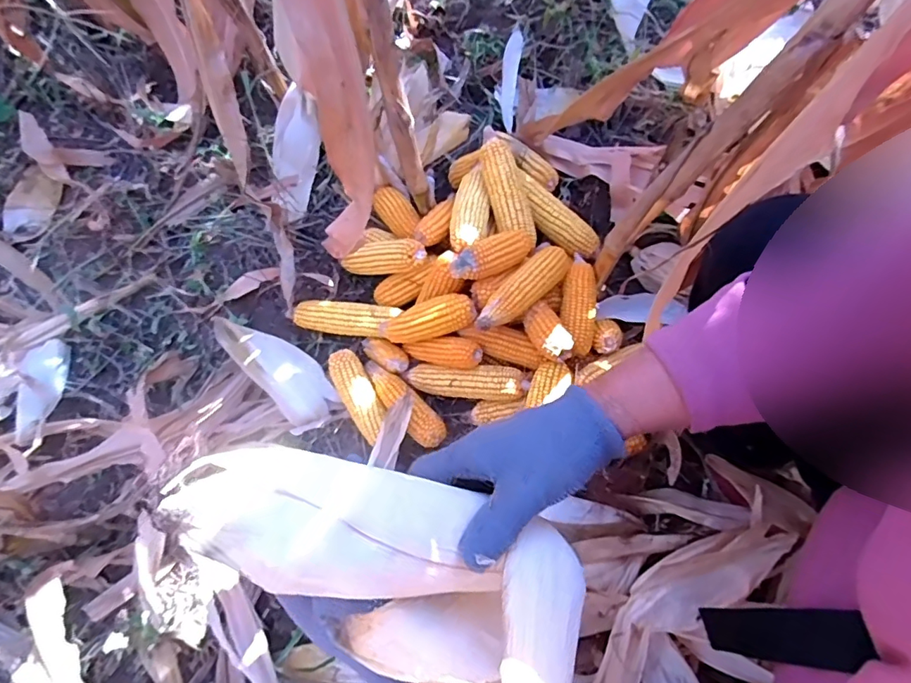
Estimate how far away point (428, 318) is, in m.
0.712
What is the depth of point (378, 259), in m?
0.765
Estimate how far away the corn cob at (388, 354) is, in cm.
78.3
